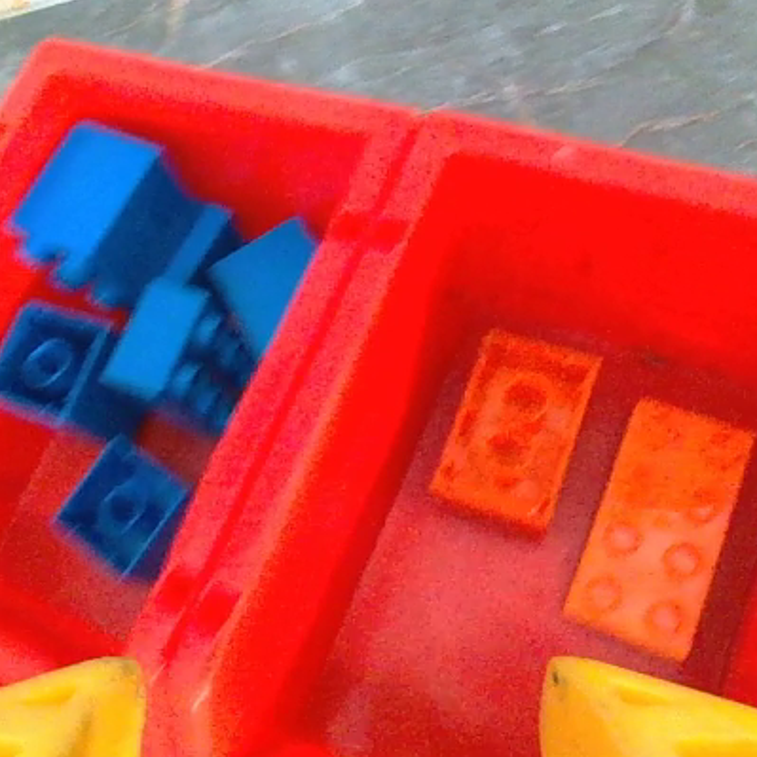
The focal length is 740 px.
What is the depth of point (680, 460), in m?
0.20
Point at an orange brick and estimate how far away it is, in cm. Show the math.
Location: (647, 564)
Opposite edges: (623, 637), (697, 416)
Apparent size = sqrt((697 - 623)^2 + (637 - 416)^2) = 233 px
Physical size ≈ 6.3 cm
Depth = focal length * physical size / apparent size = 740 * 6.3 / 233 = 20.0 cm
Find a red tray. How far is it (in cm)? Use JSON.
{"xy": [344, 640], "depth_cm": 21.4}
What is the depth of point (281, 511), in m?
0.15
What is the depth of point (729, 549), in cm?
19.9
